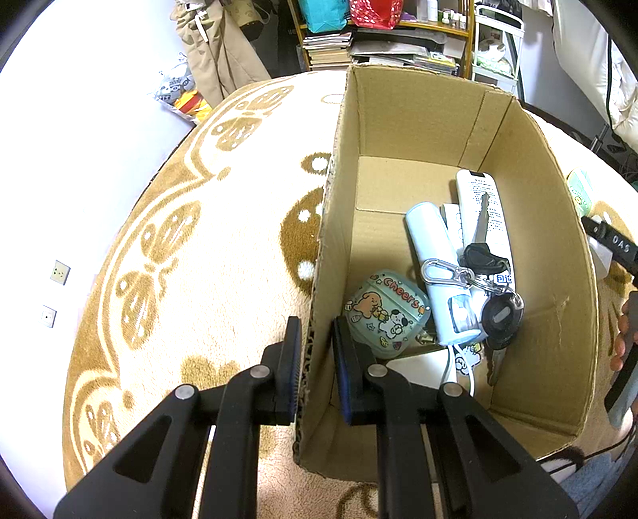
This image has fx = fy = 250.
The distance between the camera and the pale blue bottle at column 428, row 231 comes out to 16.8 centimetres.
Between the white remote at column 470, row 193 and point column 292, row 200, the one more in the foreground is the white remote at column 470, row 193.
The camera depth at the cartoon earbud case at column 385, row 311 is 15.3 centimetres.
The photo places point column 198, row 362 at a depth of 18.7 centimetres.
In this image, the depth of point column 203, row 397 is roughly 6.6 centimetres.
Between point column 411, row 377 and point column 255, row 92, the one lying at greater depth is point column 255, row 92.
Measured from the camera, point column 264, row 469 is 14.1 centimetres away.
